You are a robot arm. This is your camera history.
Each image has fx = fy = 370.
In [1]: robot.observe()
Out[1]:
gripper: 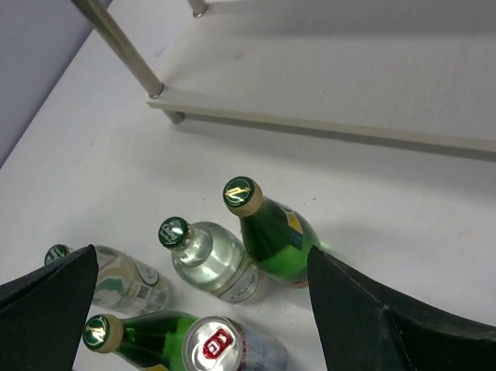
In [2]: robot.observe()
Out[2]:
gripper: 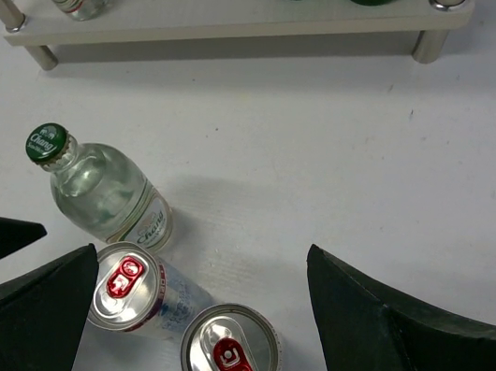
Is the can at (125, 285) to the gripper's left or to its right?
Pretty sure it's left.

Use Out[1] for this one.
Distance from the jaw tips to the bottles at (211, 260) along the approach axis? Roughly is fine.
Estimated 4 in.

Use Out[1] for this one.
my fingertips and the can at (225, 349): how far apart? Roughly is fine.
Around 6 in to the can at (225, 349).

